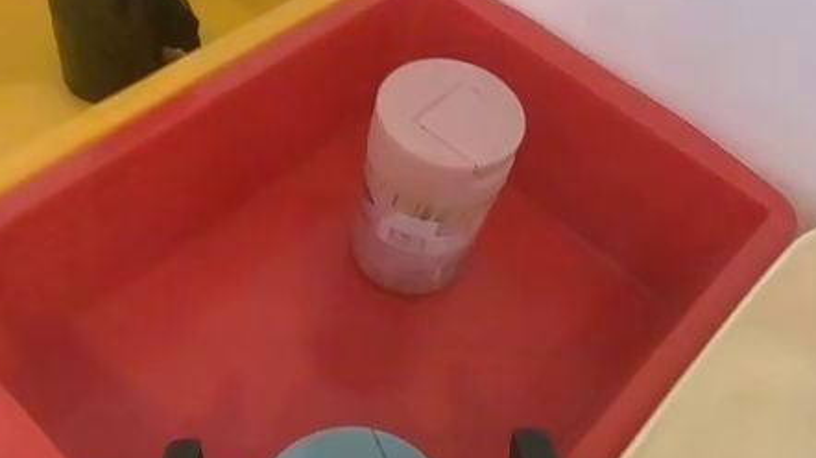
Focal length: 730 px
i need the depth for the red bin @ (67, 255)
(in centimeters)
24.1cm.
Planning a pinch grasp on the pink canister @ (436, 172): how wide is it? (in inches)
1.8in.
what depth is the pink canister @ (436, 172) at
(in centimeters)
22.6cm.
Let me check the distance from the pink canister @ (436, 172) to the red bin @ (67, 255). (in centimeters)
12.4cm.
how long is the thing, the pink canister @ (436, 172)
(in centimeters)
8.7cm.
